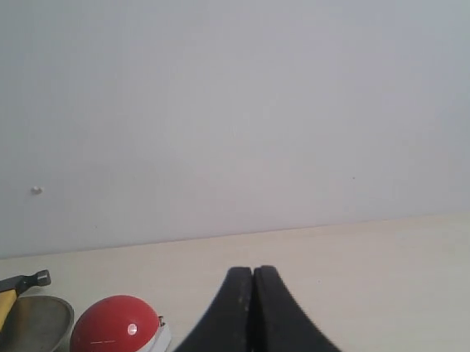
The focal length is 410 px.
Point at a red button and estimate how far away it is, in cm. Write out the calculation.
Position in the image: (113, 330)
Edges: (70, 344), (168, 344)
Apparent span = 168 - 70 = 98 px
Actual span ≈ 9.7 cm
Distance = focal length × actual span / apparent span = 410 × 9.7 / 98 = 40.6 cm
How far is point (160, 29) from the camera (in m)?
0.590
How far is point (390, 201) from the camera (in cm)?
67.3
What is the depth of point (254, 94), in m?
0.617
